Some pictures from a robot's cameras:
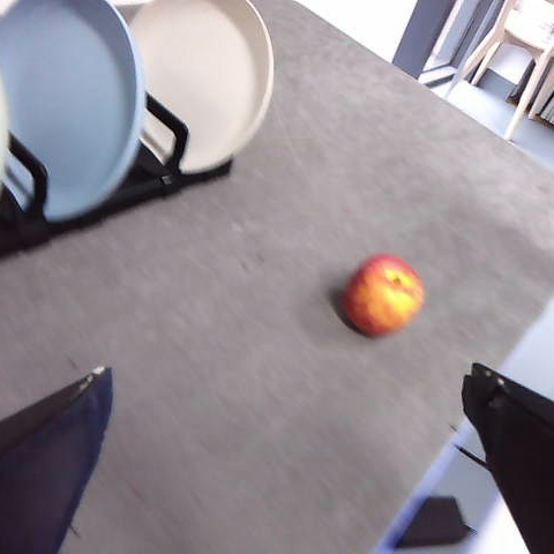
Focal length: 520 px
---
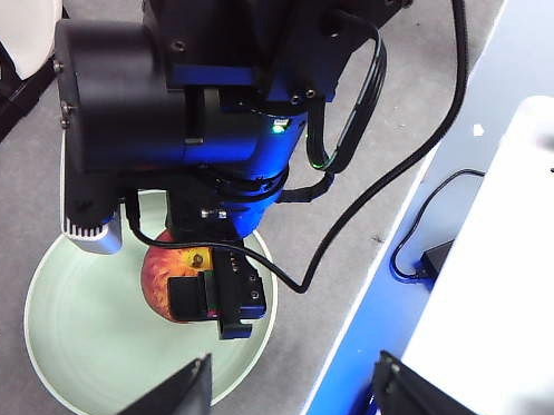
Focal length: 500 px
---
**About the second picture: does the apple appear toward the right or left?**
left

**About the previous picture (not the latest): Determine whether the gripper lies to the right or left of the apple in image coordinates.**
left

